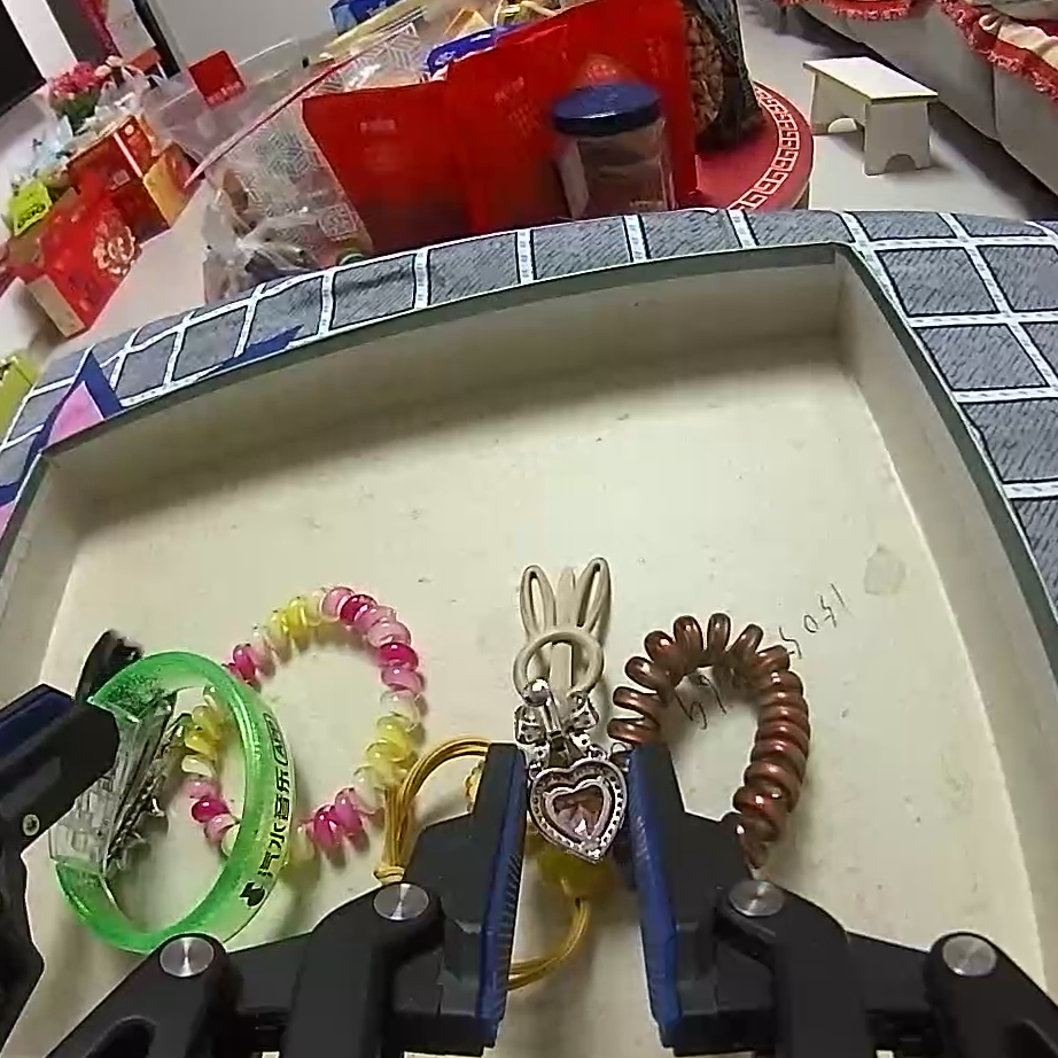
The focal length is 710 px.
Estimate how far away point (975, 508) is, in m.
0.133
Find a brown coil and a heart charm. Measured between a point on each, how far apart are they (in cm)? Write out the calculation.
Brown coil: at (759, 668), depth ≈ 13.9 cm
Heart charm: at (580, 802), depth ≈ 12.7 cm
Gap in the image plane ≈ 4.3 cm
Depth gap = 13.9 - 12.7 = 1.2 cm
Straight-line distance = √(gap in the image plane² + depth gap²) = √(4.3² + 1.2²) = 4.5 cm
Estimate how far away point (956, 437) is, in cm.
13.7
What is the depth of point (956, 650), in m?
0.144
